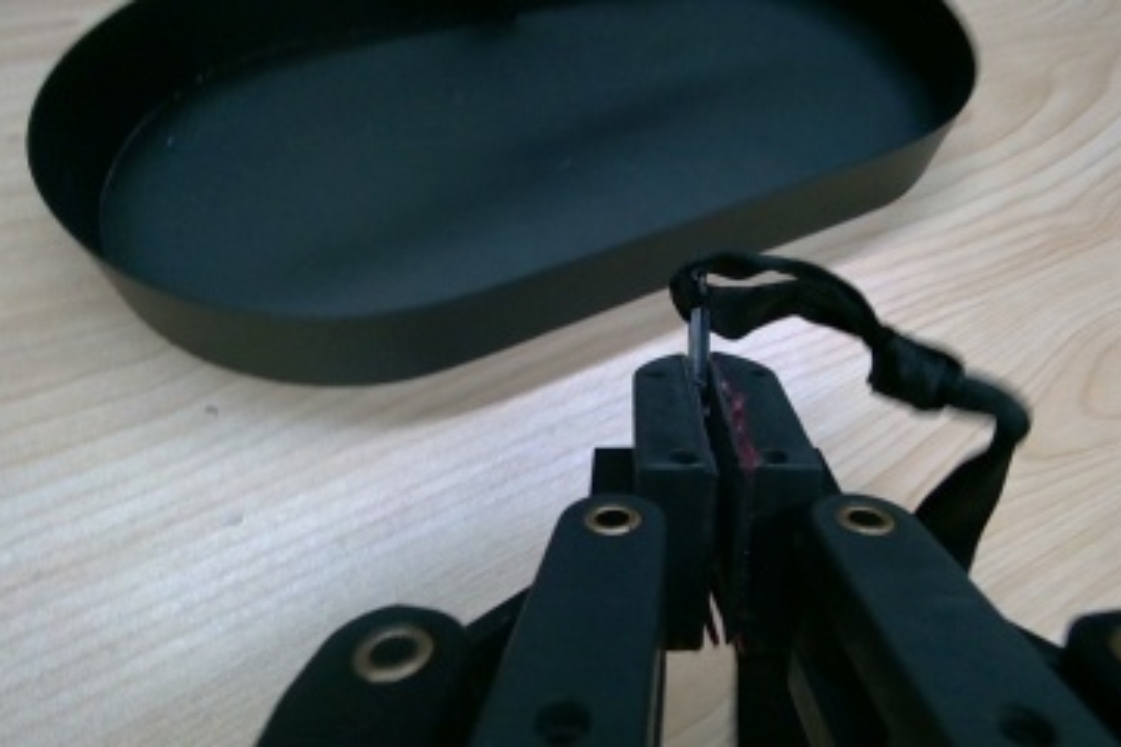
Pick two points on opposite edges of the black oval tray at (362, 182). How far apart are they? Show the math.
Real size ≈ 24.5 cm
Edge pixels: (42, 191), (901, 191)
Size in the image = 901 − 42 = 859 px
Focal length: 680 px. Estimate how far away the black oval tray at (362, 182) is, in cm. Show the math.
Depth = focal length × real size / size in the image = 680 × 24.5 / 859 = 19.4 cm
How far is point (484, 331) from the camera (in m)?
0.171
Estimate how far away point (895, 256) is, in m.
0.223
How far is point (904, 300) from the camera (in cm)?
21.3
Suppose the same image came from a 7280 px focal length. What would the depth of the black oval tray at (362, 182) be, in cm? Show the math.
Depth = focal length × real size / size in the image = 7280 × 24.5 / 859 = 207.6 cm
